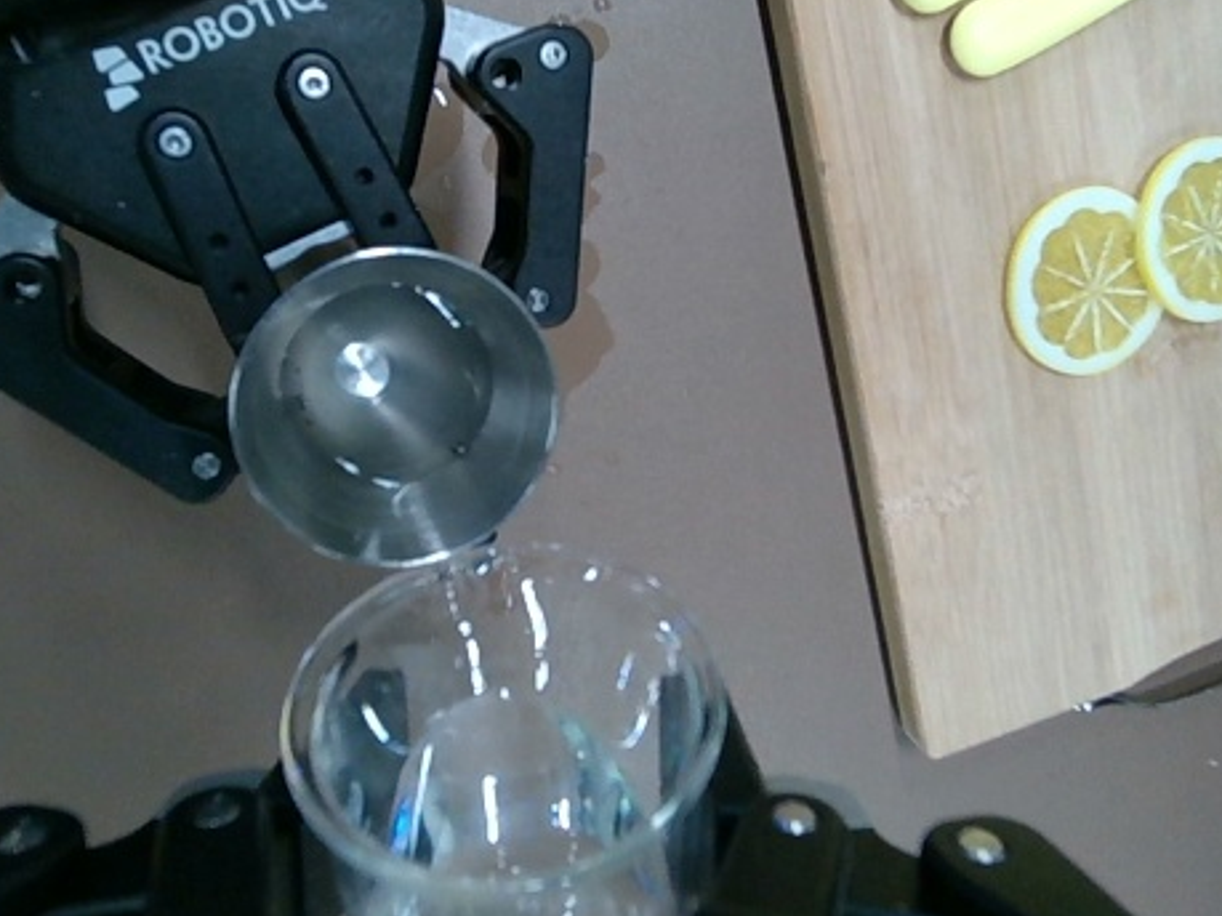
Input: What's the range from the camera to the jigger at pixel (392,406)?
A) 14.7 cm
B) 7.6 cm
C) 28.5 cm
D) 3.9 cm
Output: A
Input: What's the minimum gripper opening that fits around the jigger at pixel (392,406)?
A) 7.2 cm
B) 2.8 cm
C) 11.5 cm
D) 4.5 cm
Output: D
